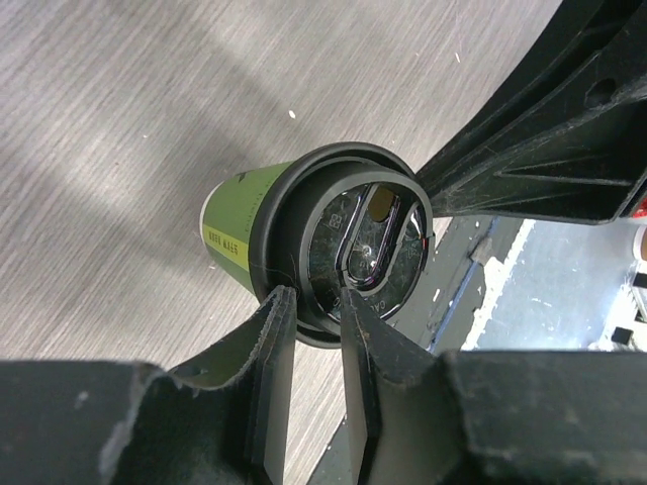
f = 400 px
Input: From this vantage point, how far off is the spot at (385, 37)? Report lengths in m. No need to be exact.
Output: 0.30 m
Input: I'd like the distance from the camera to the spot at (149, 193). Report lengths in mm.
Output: 221 mm
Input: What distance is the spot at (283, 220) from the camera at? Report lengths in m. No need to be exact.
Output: 0.15 m
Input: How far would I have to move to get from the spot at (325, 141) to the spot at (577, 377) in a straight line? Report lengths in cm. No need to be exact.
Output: 27 cm
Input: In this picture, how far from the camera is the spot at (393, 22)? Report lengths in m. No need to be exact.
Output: 0.31 m
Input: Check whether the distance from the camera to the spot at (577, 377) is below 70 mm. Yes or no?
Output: yes
